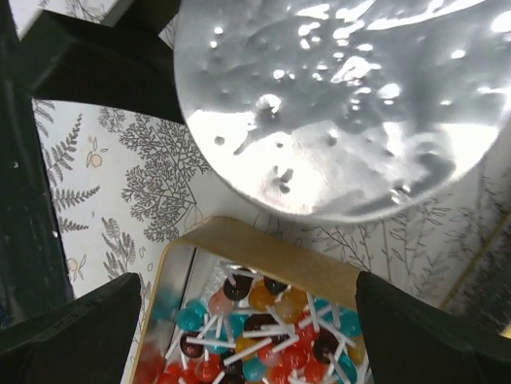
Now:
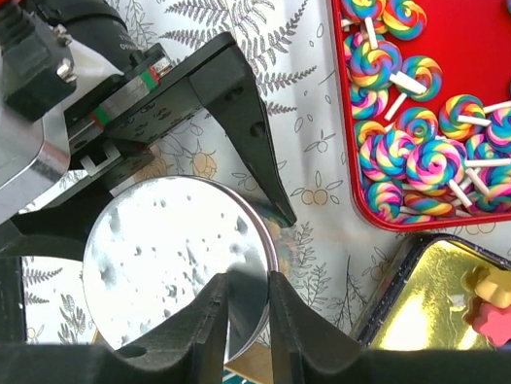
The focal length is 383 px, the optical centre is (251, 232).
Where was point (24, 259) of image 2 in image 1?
[51, 176]
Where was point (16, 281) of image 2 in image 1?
[45, 205]
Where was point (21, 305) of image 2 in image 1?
[56, 234]
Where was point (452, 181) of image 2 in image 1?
out of view
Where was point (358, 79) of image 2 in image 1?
out of view
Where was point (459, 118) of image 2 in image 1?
out of view
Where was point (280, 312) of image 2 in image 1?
on the gripper
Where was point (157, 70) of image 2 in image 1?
out of view
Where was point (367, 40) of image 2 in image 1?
out of view
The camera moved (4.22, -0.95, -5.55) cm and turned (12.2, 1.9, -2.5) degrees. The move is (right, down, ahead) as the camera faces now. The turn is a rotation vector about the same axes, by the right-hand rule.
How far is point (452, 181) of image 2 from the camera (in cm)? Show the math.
Match in image 1: out of view, so can't triangulate
Depth by eye ~ 19.6 cm
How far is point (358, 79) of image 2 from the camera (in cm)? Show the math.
Match in image 1: out of view, so can't triangulate
Depth by eye ~ 21.2 cm
